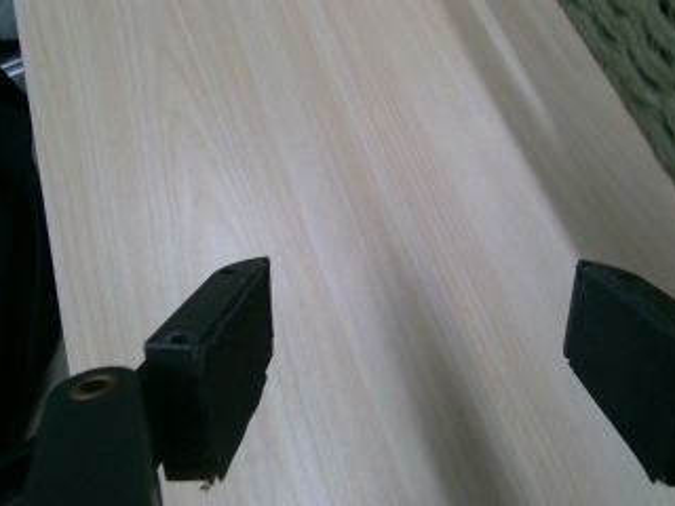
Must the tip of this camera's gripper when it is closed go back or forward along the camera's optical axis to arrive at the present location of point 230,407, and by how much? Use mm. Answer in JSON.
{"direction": "back", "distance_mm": 33}

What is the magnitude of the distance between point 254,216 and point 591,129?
136 millimetres

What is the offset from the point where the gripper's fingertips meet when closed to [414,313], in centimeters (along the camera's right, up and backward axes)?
(1.0, -1.5, -5.2)

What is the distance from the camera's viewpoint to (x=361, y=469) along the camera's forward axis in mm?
152

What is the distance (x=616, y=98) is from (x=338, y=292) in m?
0.131

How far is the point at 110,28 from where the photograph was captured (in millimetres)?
234

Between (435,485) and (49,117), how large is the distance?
0.231m

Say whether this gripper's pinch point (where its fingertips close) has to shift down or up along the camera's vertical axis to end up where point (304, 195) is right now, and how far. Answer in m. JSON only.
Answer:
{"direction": "up", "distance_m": 0.030}

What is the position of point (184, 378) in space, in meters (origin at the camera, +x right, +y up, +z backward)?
(-0.022, -0.018, -0.069)

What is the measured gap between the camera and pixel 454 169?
0.574 ft

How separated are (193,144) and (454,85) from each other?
4.50 inches

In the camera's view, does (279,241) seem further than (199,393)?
Yes

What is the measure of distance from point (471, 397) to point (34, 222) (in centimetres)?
27.6

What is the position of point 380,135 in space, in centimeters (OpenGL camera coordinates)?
(1.8, 4.8, -18.6)

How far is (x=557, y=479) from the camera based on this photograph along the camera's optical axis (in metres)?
0.138

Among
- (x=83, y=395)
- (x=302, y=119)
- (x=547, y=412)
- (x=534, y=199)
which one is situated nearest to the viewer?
(x=83, y=395)

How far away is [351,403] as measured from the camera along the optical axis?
15.9 centimetres

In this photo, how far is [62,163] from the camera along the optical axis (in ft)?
0.709

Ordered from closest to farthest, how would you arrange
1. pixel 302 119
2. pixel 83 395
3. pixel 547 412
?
pixel 83 395, pixel 547 412, pixel 302 119

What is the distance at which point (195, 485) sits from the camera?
163 mm

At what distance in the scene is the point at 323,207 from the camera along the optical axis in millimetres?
182

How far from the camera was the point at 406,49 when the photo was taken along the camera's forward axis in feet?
0.640

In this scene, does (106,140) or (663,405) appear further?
(106,140)

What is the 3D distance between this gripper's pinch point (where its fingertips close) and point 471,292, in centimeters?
5.8

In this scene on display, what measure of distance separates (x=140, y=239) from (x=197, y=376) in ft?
0.469

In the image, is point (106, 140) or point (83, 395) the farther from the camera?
point (106, 140)

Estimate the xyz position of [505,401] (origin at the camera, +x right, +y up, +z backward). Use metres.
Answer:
(0.056, -0.049, -0.148)
